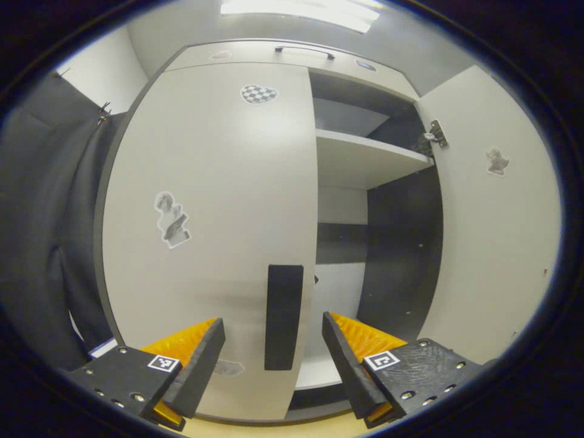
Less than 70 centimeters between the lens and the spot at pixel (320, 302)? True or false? true
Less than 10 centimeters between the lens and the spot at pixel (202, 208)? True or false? false
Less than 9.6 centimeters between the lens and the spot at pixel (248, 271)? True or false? false
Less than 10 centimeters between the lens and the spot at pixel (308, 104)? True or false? false
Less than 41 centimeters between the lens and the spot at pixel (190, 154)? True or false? true
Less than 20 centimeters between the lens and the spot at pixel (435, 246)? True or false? false
